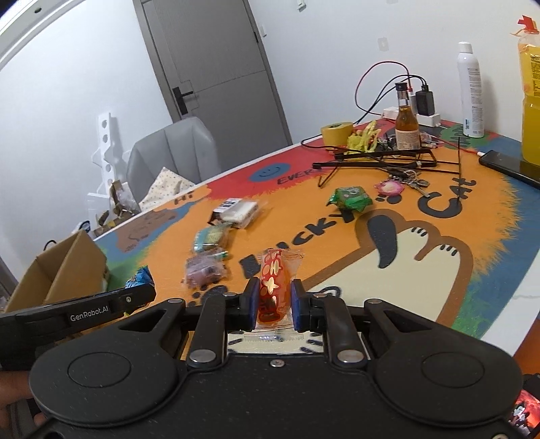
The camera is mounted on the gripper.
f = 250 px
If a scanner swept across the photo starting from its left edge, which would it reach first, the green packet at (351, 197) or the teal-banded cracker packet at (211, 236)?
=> the teal-banded cracker packet
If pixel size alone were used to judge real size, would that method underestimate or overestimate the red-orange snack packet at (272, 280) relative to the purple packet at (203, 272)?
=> overestimate
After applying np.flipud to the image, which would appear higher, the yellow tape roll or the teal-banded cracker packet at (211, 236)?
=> the teal-banded cracker packet
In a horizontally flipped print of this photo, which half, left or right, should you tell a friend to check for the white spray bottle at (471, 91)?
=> left
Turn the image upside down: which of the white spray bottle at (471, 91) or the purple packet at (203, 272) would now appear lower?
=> the white spray bottle
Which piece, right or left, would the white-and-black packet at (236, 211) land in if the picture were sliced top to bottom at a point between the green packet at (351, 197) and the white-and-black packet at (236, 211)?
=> left
